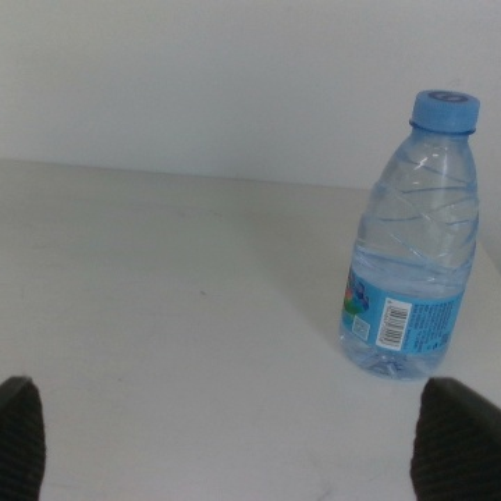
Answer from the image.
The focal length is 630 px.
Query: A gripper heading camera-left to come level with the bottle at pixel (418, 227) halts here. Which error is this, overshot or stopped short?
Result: overshot
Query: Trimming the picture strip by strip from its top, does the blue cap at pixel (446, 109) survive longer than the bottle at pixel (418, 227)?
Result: no
